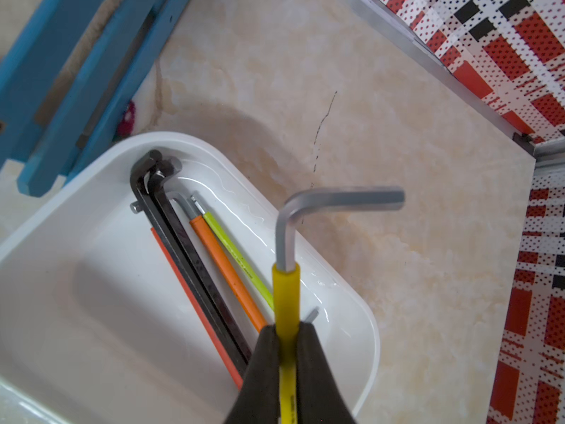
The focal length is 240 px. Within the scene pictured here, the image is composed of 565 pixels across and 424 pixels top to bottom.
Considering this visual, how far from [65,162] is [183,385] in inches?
7.23

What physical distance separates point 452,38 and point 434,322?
36.7 centimetres

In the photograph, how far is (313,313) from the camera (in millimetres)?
246

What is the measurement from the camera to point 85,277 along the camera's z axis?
0.187m

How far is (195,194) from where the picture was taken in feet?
0.707

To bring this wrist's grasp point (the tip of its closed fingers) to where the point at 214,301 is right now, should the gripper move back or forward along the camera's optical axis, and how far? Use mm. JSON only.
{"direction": "forward", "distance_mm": 108}

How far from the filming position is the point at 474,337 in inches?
12.86

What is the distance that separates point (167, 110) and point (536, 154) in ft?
1.997

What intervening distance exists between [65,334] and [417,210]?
360 mm

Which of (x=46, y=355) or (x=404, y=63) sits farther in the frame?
(x=404, y=63)

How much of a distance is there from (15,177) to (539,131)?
2.233ft

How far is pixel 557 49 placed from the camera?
29.6 centimetres

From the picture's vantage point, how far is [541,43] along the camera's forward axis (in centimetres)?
29.8

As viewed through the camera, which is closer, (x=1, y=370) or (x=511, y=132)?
(x=1, y=370)

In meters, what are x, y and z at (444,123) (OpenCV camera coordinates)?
(0.225, -0.115, 0.326)

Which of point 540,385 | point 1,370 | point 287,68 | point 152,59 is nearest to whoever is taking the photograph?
point 1,370

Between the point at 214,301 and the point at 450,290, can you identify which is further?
the point at 450,290

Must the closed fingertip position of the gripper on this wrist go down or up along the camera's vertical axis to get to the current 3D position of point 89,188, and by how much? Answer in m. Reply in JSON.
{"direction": "up", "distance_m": 0.063}

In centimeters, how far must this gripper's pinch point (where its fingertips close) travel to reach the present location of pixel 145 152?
13.8

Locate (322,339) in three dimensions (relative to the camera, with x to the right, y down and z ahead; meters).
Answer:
(0.042, 0.123, 0.247)

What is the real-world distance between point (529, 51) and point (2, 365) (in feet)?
1.896

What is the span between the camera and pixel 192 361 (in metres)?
0.210

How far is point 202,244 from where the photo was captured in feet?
0.699

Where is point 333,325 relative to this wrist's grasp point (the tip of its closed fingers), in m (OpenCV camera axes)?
(0.051, 0.060, 0.149)

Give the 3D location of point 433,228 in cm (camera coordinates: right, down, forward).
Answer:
(19.8, 1.9, 31.1)

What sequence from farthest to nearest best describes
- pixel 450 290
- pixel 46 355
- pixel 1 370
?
pixel 450 290, pixel 46 355, pixel 1 370

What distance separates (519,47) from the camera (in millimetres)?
309
